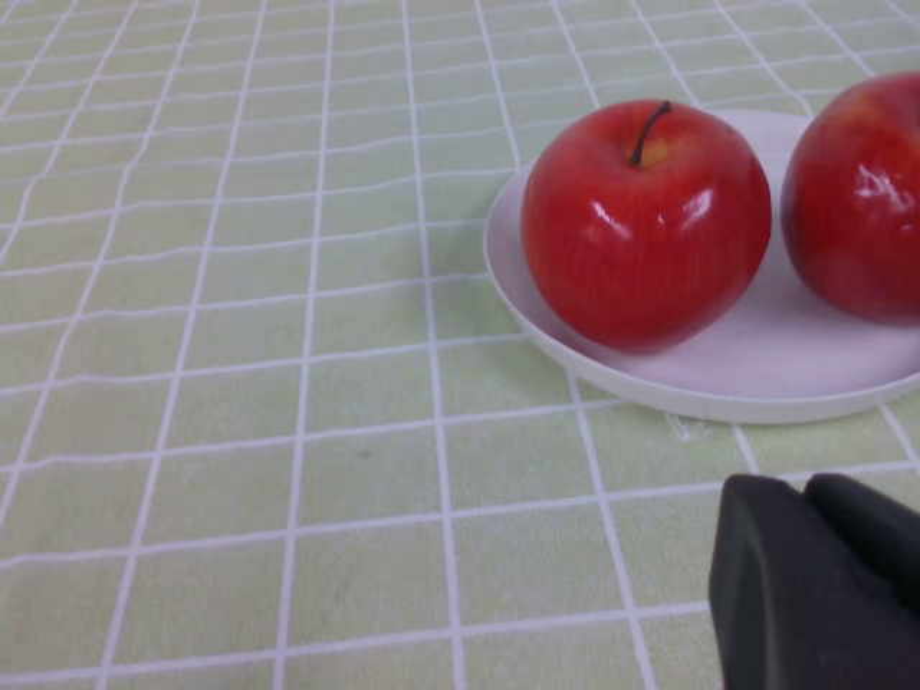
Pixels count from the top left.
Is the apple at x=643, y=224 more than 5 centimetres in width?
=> yep
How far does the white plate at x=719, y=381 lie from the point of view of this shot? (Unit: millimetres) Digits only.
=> 297
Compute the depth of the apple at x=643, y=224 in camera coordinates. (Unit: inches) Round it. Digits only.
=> 10
